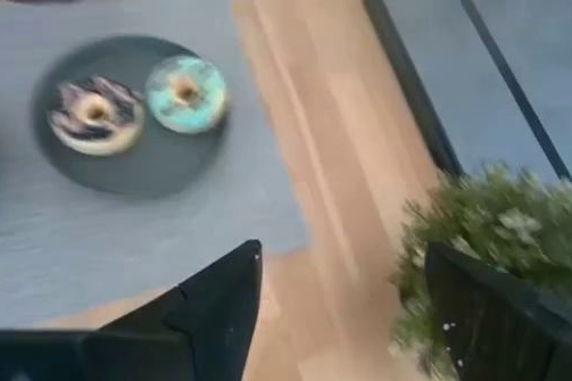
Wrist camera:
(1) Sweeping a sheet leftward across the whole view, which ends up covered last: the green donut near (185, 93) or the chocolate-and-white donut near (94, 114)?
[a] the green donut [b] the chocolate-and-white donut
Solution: b
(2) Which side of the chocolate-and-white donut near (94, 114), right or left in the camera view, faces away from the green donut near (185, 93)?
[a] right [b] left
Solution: b
